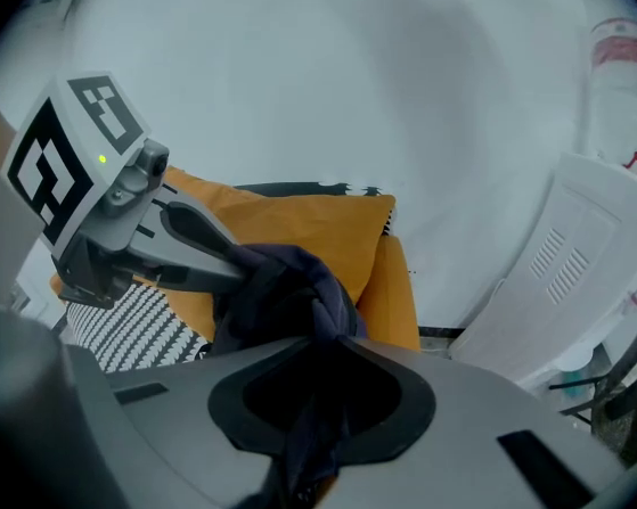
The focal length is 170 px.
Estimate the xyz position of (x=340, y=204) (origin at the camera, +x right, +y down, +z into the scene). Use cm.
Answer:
(3.5, -8.3, 27.4)

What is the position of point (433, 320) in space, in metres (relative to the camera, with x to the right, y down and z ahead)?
(0.494, 0.293, 0.630)

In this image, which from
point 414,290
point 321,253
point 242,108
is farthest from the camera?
point 414,290

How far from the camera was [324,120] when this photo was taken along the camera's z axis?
0.320m

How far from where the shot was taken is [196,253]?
111mm

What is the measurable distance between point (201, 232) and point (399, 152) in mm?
395

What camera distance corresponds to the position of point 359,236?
0.838 feet

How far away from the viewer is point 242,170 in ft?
1.454

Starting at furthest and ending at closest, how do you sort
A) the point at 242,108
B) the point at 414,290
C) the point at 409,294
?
1. the point at 414,290
2. the point at 242,108
3. the point at 409,294

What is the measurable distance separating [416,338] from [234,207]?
0.383 meters

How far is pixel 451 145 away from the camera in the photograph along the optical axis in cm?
27.0

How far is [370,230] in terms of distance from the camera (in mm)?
258

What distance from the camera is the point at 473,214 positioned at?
34.0 centimetres

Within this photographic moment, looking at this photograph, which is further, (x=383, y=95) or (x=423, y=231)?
(x=423, y=231)

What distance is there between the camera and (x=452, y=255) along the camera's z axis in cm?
42.7

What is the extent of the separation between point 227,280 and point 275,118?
0.404 m

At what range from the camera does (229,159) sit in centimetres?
43.2

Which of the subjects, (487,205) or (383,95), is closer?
(383,95)

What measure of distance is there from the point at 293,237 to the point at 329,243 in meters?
0.054

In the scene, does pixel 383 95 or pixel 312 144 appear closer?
pixel 383 95

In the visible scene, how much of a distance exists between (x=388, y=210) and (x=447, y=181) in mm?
219

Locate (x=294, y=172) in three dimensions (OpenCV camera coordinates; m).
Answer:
(-0.063, -0.210, 0.414)

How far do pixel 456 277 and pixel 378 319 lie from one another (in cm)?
42.4
